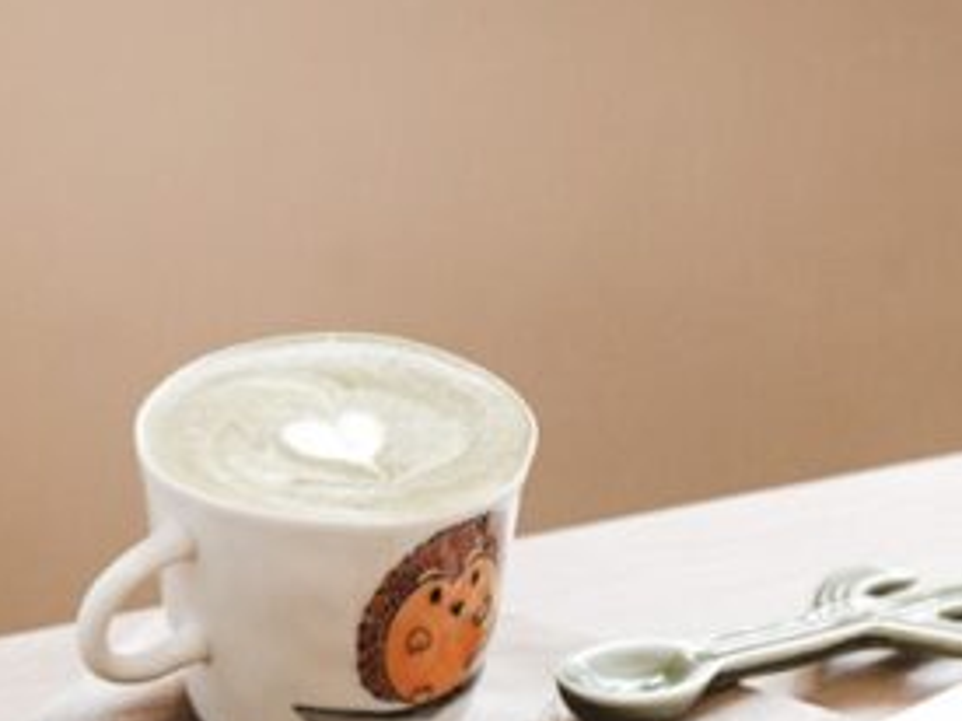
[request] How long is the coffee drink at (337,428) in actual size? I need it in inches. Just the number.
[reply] 3.6
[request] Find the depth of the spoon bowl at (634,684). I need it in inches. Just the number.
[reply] 33.5
